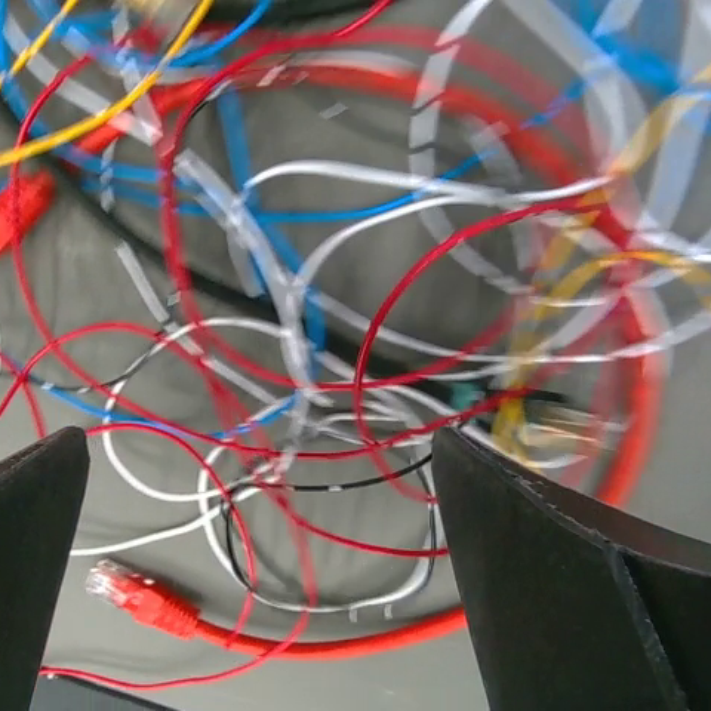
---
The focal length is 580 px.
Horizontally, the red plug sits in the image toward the left.
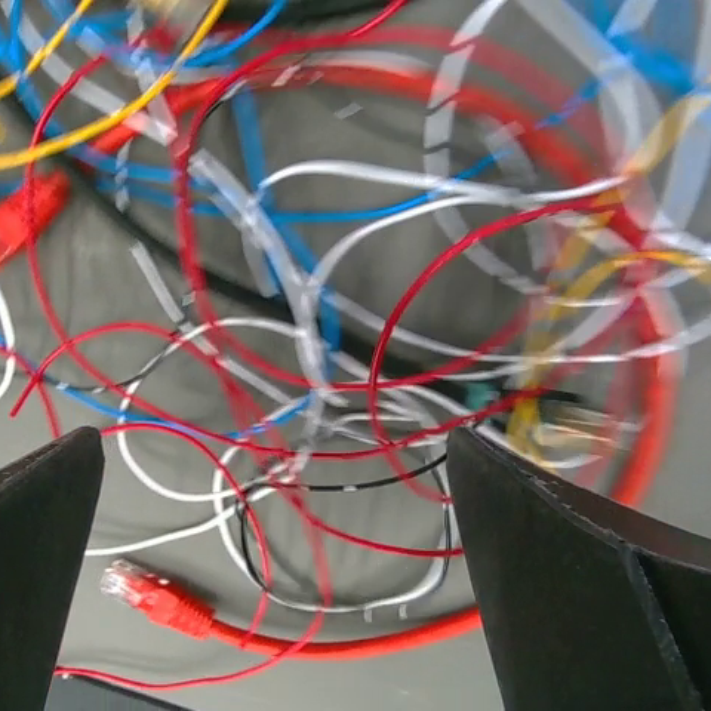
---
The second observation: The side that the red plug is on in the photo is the left.
